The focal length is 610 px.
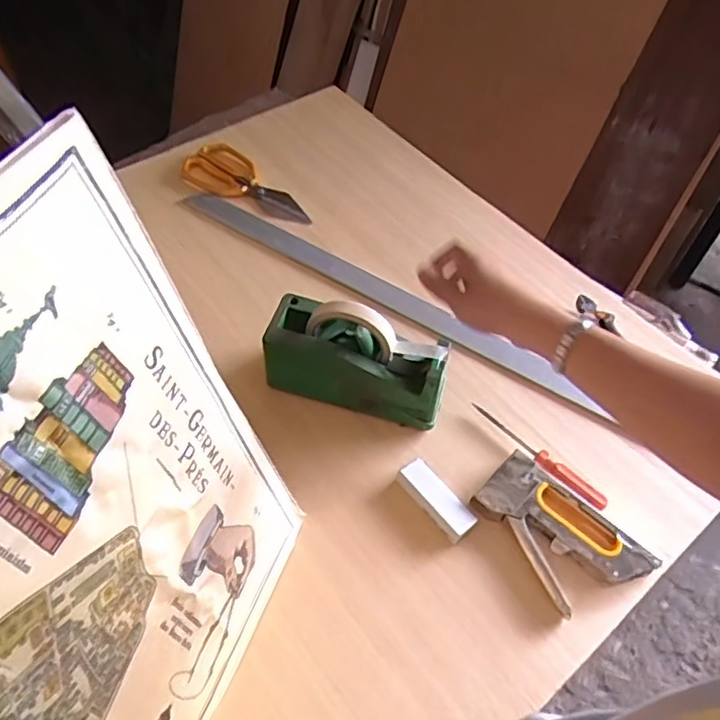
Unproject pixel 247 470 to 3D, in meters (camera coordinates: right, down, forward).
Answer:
(-0.095, 0.094, 0.515)

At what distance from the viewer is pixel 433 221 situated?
0.924 m

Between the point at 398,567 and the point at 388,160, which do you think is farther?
the point at 388,160

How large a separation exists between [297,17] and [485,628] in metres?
1.706

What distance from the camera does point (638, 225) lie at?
1.491 m

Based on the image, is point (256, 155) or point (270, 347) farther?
point (256, 155)

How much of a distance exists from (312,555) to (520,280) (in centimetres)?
50.0

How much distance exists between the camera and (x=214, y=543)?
1.618 feet

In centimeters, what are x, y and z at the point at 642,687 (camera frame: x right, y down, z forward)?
(58.2, 67.5, 125.7)

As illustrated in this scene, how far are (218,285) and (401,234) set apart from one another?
0.906 ft

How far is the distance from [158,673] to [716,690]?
1.228 ft

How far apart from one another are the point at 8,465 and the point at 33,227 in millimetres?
118

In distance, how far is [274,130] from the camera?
1.052m

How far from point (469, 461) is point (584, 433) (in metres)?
0.150

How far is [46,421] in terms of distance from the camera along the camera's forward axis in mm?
321

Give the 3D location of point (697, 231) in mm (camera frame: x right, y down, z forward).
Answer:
(986, -375, 1778)

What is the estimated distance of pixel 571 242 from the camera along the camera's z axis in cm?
156.1

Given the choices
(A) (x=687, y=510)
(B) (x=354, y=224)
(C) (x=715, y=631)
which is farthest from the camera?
(C) (x=715, y=631)

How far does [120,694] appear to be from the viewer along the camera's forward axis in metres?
0.413

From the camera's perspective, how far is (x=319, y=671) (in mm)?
548

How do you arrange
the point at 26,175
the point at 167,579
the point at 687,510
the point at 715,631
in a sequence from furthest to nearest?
the point at 715,631
the point at 687,510
the point at 167,579
the point at 26,175

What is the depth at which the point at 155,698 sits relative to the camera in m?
0.451

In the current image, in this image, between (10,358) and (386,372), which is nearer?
(10,358)
